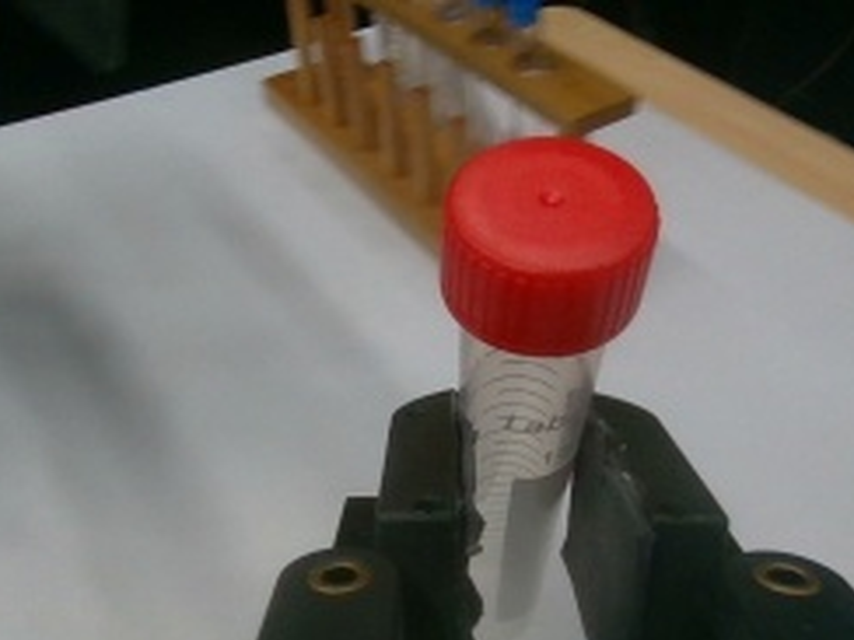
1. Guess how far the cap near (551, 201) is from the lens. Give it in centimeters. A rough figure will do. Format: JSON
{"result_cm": 6}
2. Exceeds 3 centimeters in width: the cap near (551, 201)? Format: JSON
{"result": false}
